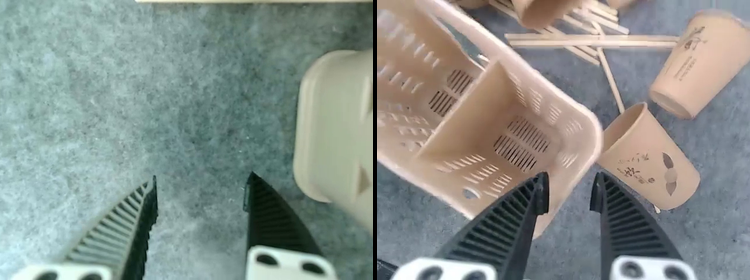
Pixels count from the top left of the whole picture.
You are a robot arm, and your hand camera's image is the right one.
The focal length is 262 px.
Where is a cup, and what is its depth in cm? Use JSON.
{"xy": [647, 160], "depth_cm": 22.4}
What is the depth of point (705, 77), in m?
0.243
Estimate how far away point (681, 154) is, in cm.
24.7
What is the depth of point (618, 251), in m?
0.084
